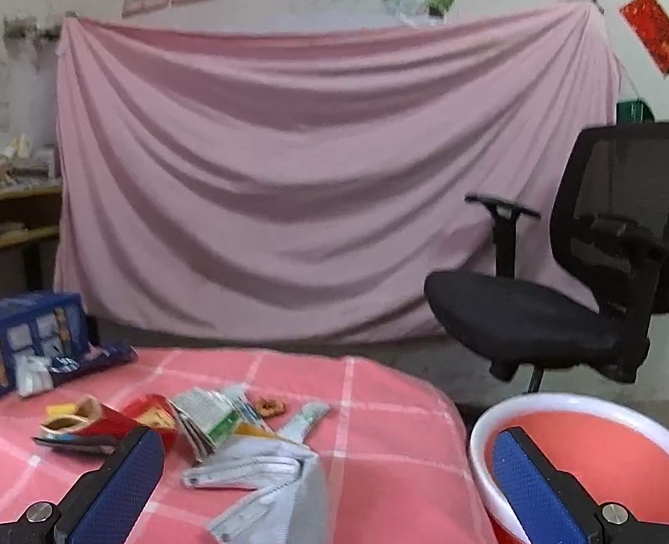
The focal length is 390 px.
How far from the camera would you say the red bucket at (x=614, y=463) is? Approximately 348mm
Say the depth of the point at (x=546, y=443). Approximately 394mm
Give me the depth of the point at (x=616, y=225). Approximately 457mm
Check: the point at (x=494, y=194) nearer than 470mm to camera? No
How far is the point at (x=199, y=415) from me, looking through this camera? Approximately 273mm
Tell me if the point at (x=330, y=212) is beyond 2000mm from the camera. No
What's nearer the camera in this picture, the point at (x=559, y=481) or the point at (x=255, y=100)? The point at (x=559, y=481)
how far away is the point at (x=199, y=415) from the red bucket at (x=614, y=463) Approximately 476mm
